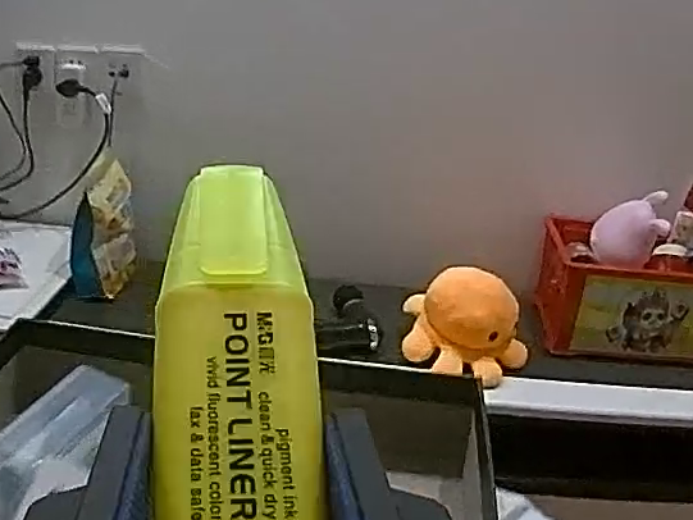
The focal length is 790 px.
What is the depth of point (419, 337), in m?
1.133
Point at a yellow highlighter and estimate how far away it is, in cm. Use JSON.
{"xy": [236, 354], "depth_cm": 11.6}
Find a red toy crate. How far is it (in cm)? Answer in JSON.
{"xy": [592, 308], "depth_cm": 112.6}
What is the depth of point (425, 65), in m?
1.261
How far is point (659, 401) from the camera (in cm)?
102.8
